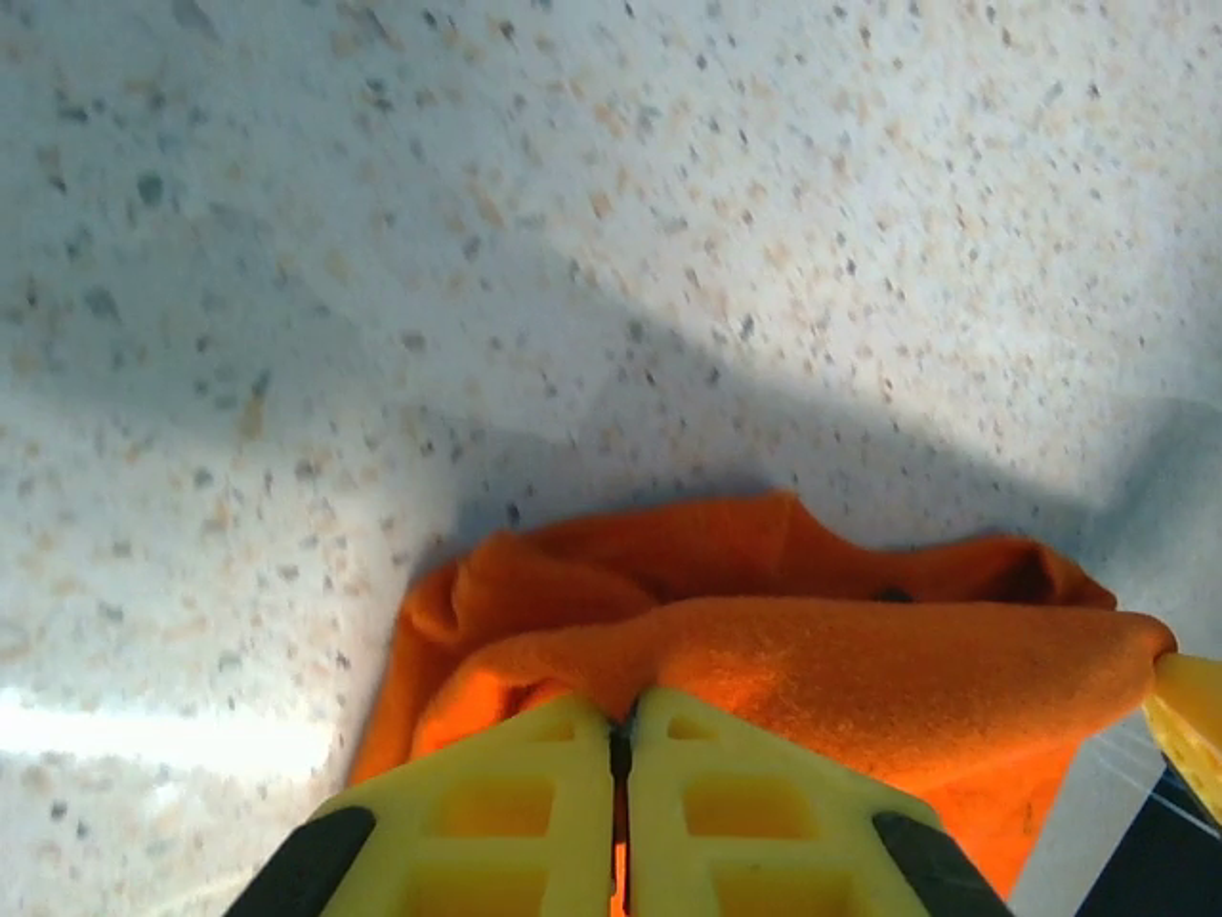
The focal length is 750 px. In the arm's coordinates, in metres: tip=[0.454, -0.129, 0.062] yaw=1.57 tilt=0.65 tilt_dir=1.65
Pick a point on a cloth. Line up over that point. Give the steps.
Cloth: pixel (951, 669)
Spot straight below the gripper: (550, 660)
Gap right in the image ~ 0.094 m
Gap up in the image ~ -0.041 m
Image right, in the arm's axes = (cos(yaw), sin(yaw)) = (cos(1.57), sin(1.57)) = (0.001, 1.000)
Image up, in the arm's axes = (-sin(yaw), cos(yaw)) = (-1.000, 0.001)
Move = gap right * image right + gap up * image up = 0.094 * (0.001, 1.000) + (-0.041) * (-1.000, 0.001) = (0.041, 0.094) m
Goal = tip + move = (0.454, -0.129) + (0.041, 0.094) = (0.495, -0.035) m
Length of the move = sqrt(0.041**2 + 0.094**2) = 0.103 m
Lined up before the move (within 0.02 m)? 0.103 >= 0.02, so no
